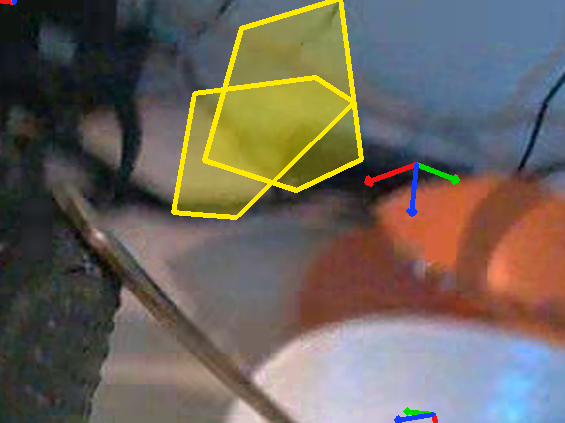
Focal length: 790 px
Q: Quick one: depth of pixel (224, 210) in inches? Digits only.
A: 18.4
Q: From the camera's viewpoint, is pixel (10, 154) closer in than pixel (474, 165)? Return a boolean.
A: True
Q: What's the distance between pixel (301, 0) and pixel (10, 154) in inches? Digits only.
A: 9.9
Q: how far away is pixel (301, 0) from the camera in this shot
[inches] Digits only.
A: 22.3
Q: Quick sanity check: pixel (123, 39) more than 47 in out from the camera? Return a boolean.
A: False
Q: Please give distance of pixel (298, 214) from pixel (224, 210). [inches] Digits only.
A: 2.0
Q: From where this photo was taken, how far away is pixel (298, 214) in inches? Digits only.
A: 19.4
